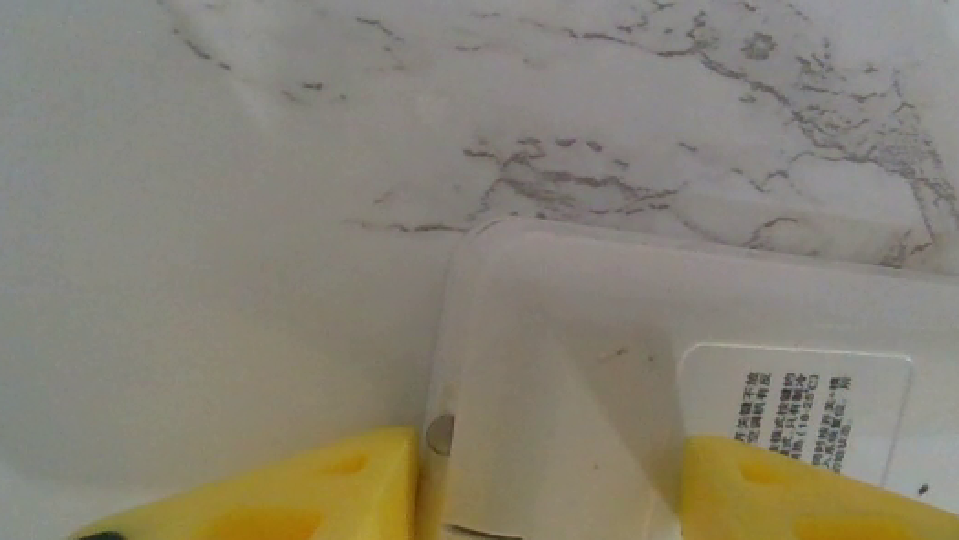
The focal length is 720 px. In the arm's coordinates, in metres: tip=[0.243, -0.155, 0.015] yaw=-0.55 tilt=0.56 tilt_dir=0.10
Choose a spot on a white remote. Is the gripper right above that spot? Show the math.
White remote: at (698, 332)
Where the gripper would land: (555, 469)
Gap right in the picture ≈ 0.014 m
Gap up in the picture ≈ 0.020 m
Picture right, in the arm's axes = (cos(yaw), sin(yaw)) = (cos(-0.55), sin(-0.55)) = (0.853, -0.523)
Picture up, in the arm's axes = (-sin(yaw), cos(yaw)) = (0.523, 0.853)
Move = gap right × picture right + gap up × picture up = 0.014 × (0.853, -0.523) + 0.020 × (0.523, 0.853) = (0.022, 0.010) m
Goal = tip + move = (0.243, -0.155) + (0.022, 0.010) = (0.265, -0.145) m
Length of the move = √(0.022² + 0.010²) = 0.024 m
Lined up (within 0.02 m)? 0.024 ≥ 0.02, so no
